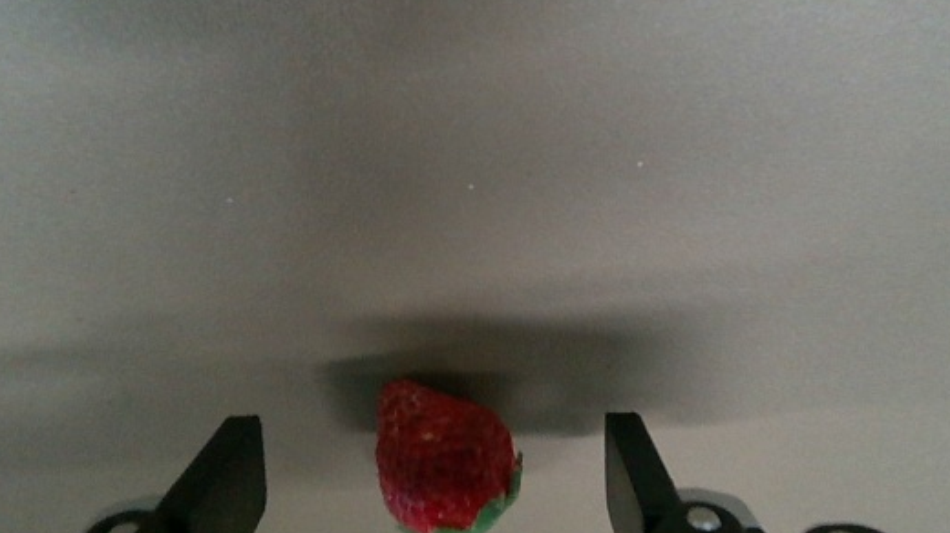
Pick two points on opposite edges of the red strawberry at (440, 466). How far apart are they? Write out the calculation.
True size ~ 3.1 cm
Opposite edges: (379, 464), (520, 470)
Apparent size = sqrt((520 - 379)**2 + (470 - 464)**2) = 141 px
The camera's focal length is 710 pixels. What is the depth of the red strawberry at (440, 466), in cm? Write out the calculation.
Depth = focal length * true size / apparent size = 710 * 3.1 / 141 = 15.6 cm
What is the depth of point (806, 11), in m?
0.13
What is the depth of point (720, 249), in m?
0.15
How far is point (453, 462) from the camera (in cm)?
14.9
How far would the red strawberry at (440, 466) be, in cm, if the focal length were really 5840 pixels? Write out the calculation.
Depth = focal length * true size / apparent size = 5840 * 3.1 / 141 = 128.4 cm
